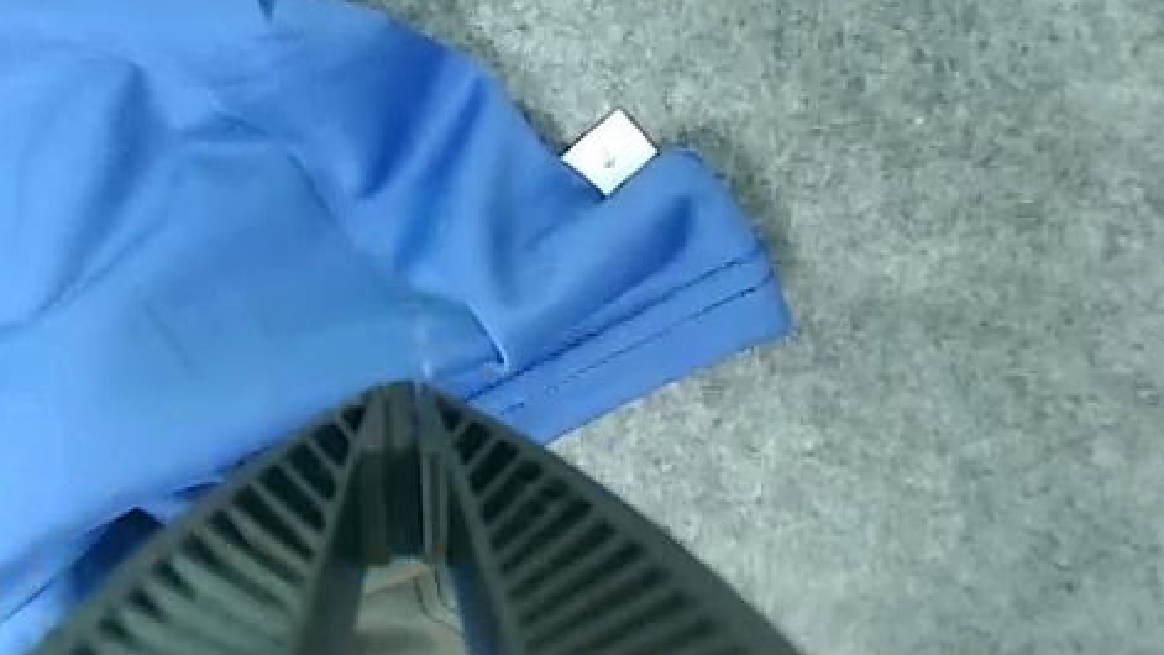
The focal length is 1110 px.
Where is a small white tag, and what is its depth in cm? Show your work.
Pixel: (611, 152)
Endpoints: (586, 178), (638, 126)
Size in pixels = √((638 - 586)² + (178 - 126)²) = 74 px
Physical size ≈ 1.6 cm
Depth = focal length × physical size / size in pixels = 1110 × 1.6 / 74 = 24.0 cm
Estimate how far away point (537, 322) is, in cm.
21.7
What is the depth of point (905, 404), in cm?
24.3
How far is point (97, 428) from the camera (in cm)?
19.7
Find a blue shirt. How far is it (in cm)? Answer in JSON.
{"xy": [13, 179], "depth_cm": 21.5}
